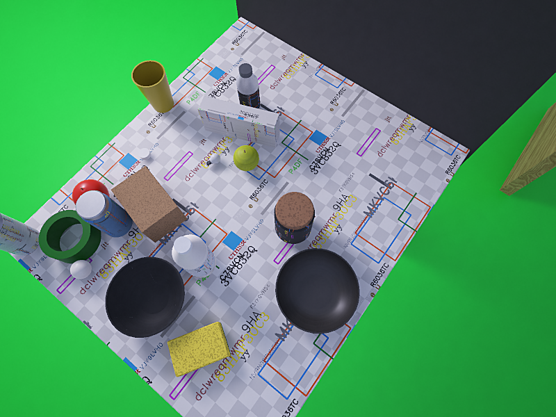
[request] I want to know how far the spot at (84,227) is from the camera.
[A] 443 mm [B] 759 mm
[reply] B
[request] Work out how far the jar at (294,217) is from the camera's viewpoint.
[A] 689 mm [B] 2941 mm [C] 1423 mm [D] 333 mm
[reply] A
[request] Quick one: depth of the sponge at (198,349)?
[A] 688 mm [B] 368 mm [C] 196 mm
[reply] A
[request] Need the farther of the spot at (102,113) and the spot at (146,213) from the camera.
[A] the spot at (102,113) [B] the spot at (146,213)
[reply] A
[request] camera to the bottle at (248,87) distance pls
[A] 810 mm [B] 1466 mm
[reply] A
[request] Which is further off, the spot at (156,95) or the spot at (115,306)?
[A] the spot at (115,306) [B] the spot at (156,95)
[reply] B
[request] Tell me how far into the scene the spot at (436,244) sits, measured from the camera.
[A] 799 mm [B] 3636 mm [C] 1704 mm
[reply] C
